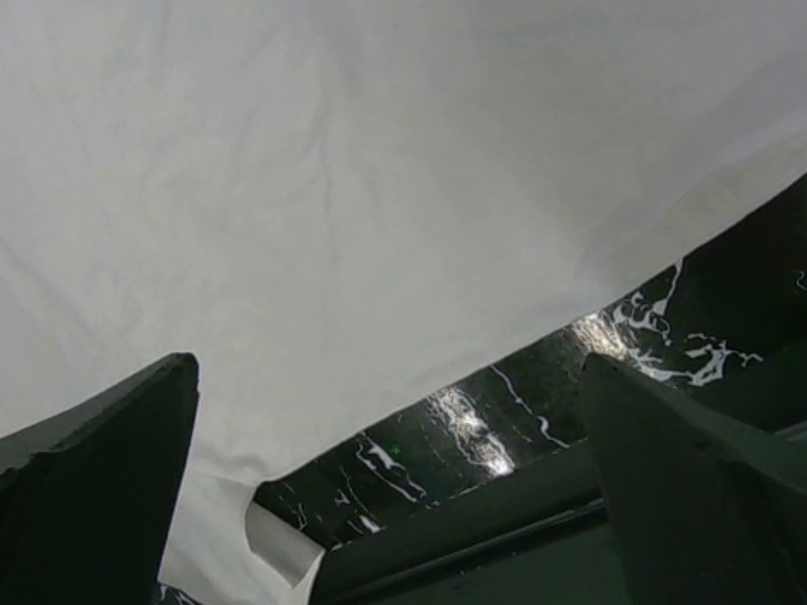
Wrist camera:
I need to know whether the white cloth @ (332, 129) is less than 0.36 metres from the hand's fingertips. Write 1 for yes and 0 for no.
1
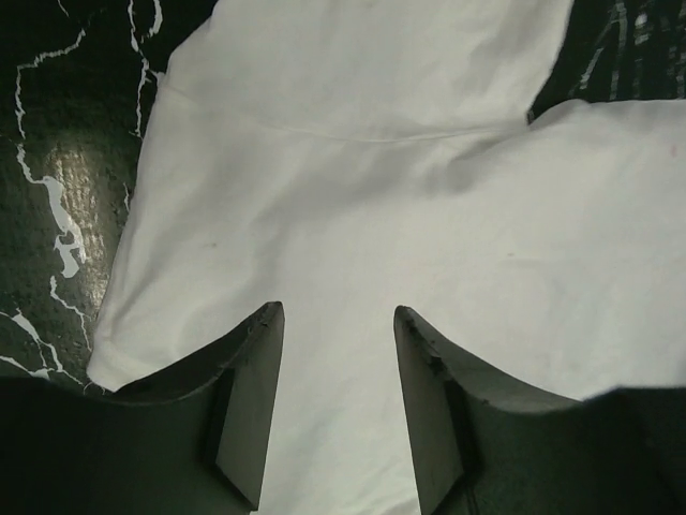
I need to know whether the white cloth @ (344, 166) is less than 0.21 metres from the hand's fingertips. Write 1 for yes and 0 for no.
1
